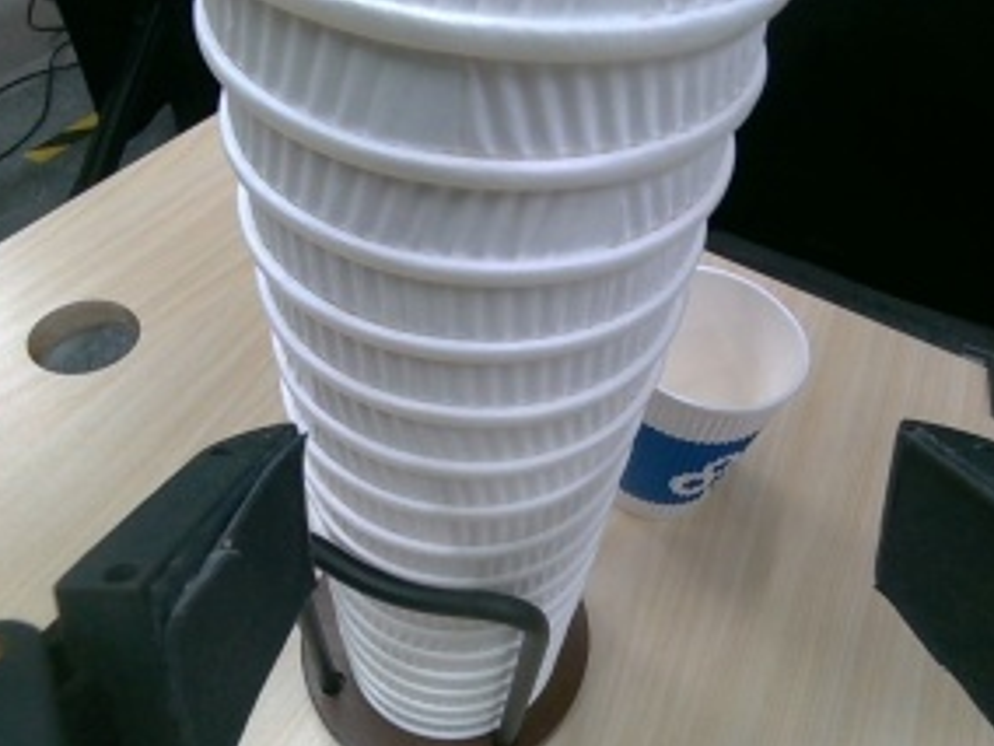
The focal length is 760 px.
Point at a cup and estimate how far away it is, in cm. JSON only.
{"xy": [736, 373], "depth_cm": 31.7}
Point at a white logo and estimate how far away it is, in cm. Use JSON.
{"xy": [694, 481], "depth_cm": 30.8}
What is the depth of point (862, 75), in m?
1.088
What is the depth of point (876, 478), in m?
0.371
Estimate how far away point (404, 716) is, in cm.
24.5
